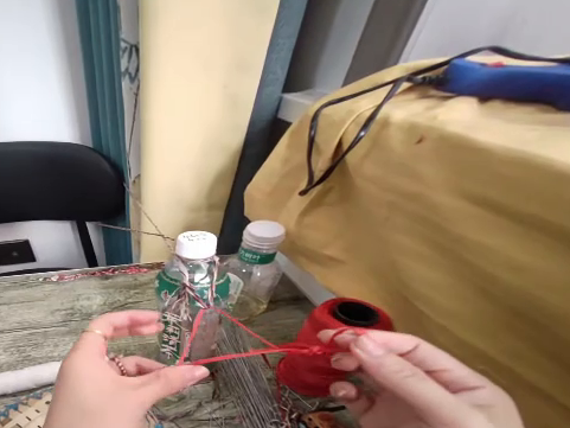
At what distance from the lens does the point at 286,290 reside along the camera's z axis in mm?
588

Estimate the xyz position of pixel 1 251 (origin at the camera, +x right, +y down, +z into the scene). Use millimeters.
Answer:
(-623, 86, 720)

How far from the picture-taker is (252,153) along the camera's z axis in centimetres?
52.6

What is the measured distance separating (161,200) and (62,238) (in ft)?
1.413

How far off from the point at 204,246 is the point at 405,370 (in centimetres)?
16.2

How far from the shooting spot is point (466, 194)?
1.008 feet

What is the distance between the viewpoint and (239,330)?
0.469m

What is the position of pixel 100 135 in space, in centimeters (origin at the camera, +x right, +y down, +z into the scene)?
(-28.8, -18.4, 61.7)

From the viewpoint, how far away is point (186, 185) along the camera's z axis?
515mm

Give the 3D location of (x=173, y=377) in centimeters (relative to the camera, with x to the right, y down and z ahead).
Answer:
(-5.2, 11.9, 19.0)

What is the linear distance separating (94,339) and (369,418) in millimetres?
169

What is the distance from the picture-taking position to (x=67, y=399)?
0.148m

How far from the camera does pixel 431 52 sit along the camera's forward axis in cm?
42.8

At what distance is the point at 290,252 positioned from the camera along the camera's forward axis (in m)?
0.457

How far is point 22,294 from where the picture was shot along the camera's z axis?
0.441 m
